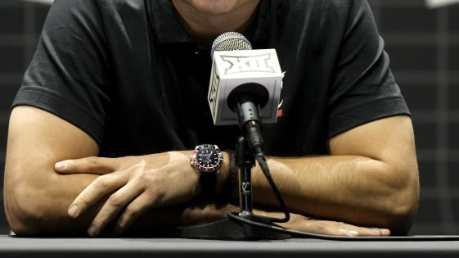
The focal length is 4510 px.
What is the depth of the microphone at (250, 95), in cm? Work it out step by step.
Edge pixels: (265, 49), (257, 159)
Actual size across the line of sight ≈ 13.3 cm
Apparent size = sqrt((265 - 257)^2 + (159 - 49)^2) = 110 px
Distance from the camera = focal length * actual size / apparent size = 4510 * 13.3 / 110 = 545.3 cm
